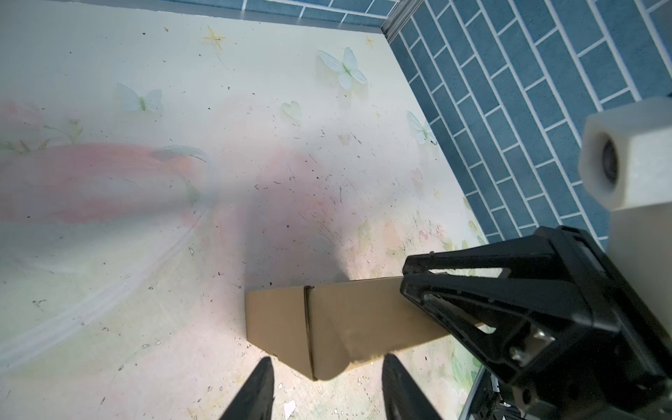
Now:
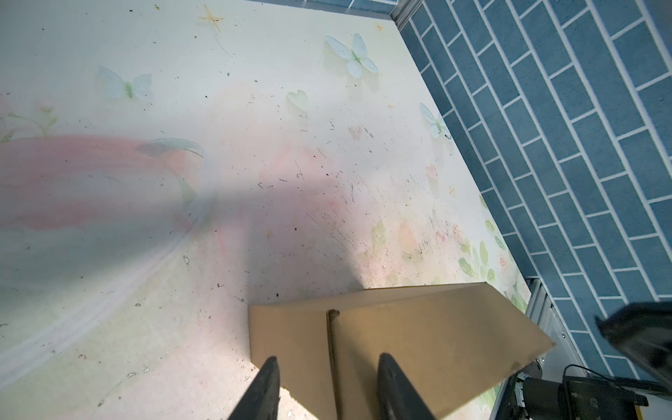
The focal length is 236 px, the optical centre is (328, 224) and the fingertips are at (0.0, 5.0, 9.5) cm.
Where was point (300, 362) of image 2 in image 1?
[284, 332]
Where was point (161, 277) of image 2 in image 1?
[170, 265]
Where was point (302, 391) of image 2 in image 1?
[287, 355]
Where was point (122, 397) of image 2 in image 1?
[138, 364]
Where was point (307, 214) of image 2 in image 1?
[298, 212]
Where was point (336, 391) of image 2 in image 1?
[310, 351]
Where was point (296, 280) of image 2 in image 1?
[287, 271]
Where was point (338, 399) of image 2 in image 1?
[312, 358]
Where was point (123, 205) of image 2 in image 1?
[138, 203]
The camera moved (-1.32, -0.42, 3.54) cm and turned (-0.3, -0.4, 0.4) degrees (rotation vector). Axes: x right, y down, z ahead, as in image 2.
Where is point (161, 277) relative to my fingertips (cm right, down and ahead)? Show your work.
In image 1: (170, 265)
Lens distortion: small
Without the rotation = (170, 265) rotated by (0.3, 0.4, -0.4) degrees = (173, 265)
Shift in x = 173 - 161 = 12 px
Pixels from centre = 173 - 328 = -155 px
Depth = (focal length * move right - pixels from centre * move ahead) / shift = (236 * (-1.32) - (-155) * 3.54) / 12 = (-311.52 - (-548.7)) / 12 = 237.18 / 12 = 19.8 cm
Right of the camera ~ -14.0 cm
Down from the camera ~ 4.1 cm
Offset = (right, down, depth) - fingertips = (-14.0, 4.1, 19.8) - (0.0, 5.0, 9.5) = (-14.0, -0.9, 10.3) cm
Would closing now pinch that exact spot? no
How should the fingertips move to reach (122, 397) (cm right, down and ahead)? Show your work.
In image 1: (138, 364)
Lens distortion: small
Without the rotation = (138, 364) rotated by (0.3, 0.4, -0.4) degrees = (142, 363)
Shift in y = 363 - 397 = -34 px
Pixels from centre = 363 - 224 = 139 px
Depth = (focal length * move down - pixels from centre * move ahead) / shift = (236 * (-0.42) - 139 * 3.54) / (-34) = (-99.12 - 492.06) / (-34) = -591.18 / (-34) = 17.4 cm
Right of the camera ~ -15.3 cm
Down from the camera ~ 11.9 cm
Offset = (right, down, depth) - fingertips = (-15.3, 11.9, 17.4) - (0.0, 5.0, 9.5) = (-15.3, 6.9, 7.9) cm
Would closing now pinch that exact spot? no
